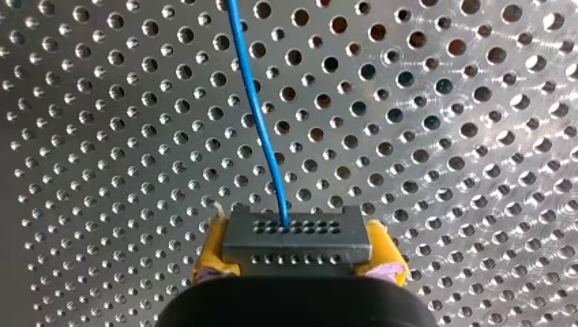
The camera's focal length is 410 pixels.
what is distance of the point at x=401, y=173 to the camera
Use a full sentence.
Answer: The point at x=401, y=173 lies at roughly 9.4 inches from the camera.
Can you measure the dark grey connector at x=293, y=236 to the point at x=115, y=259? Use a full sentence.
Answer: A straight line from the dark grey connector at x=293, y=236 to the point at x=115, y=259 would be 9.0 inches long.
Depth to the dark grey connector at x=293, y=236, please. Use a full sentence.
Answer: In camera coordinates, the dark grey connector at x=293, y=236 has a depth of 4.5 inches.
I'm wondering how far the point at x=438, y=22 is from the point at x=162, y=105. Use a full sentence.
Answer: The point at x=162, y=105 and the point at x=438, y=22 sit about 6.2 inches from each other.
